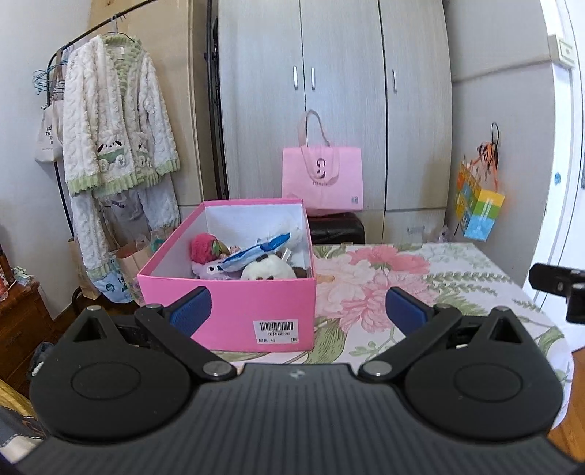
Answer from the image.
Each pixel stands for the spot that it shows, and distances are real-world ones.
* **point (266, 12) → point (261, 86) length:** 0.343 metres
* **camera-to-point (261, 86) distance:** 0.999 metres
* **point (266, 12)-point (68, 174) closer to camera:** point (68, 174)
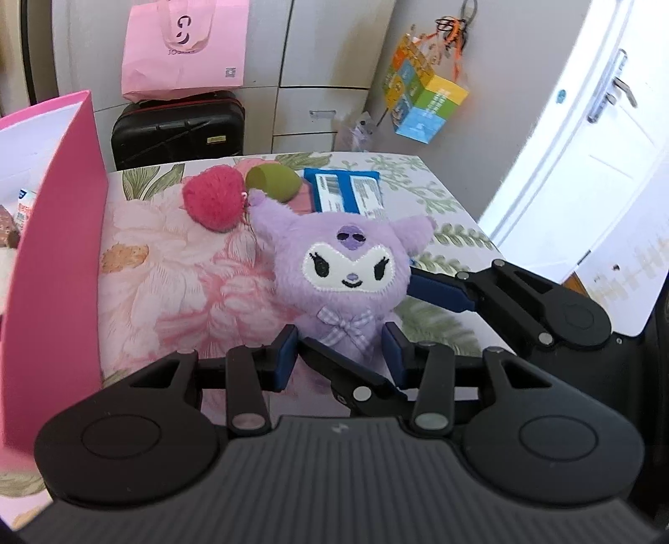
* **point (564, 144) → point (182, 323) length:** 0.783 metres
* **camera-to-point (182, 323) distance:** 0.197 metres
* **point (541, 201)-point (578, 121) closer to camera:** point (578, 121)
